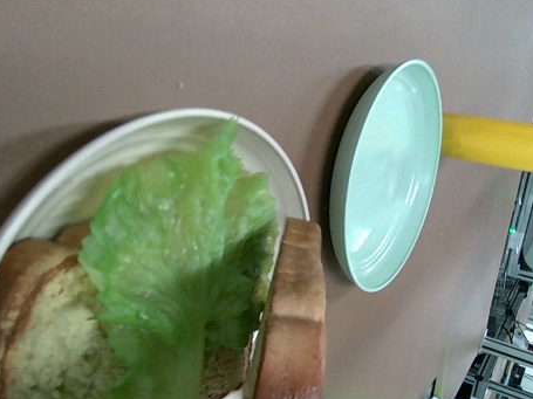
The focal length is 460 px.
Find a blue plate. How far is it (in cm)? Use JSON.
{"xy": [390, 143], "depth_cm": 42.0}
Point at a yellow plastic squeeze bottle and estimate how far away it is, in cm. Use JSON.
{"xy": [531, 148], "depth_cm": 46.4}
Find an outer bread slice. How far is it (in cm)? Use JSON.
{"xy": [286, 379], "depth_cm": 11.6}
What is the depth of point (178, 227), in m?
0.178
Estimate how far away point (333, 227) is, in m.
0.361
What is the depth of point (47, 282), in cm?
16.1
